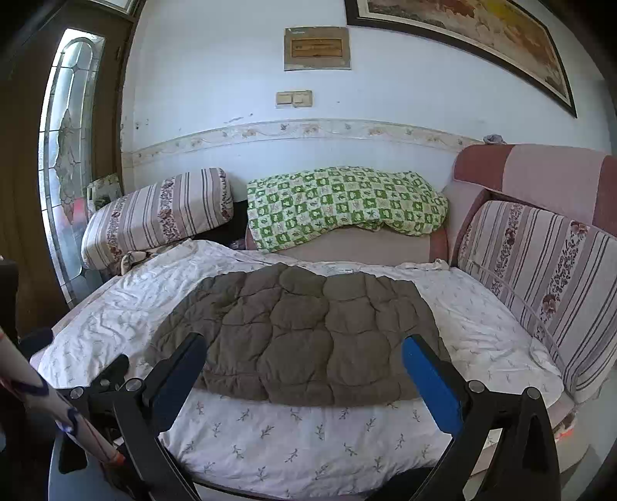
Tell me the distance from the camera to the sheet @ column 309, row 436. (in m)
0.279 metres

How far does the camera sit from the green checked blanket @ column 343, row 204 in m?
0.762 metres

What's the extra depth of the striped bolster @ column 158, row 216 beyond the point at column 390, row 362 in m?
0.471 metres

